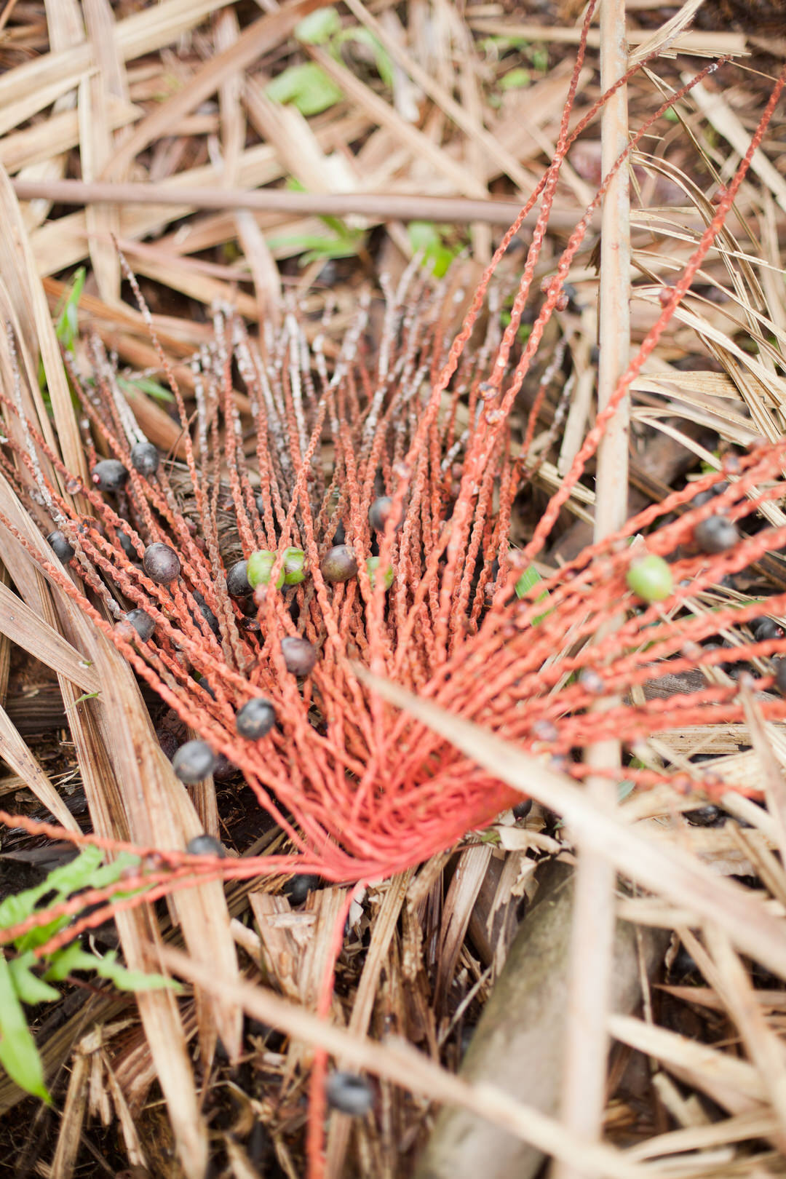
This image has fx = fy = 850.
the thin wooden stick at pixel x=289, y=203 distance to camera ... 14.2 in
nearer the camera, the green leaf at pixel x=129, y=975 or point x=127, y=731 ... The green leaf at pixel x=129, y=975
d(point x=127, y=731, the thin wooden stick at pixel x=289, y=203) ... 9.4 in
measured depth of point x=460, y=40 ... 16.1 in
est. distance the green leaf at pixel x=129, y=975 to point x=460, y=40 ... 16.6 in
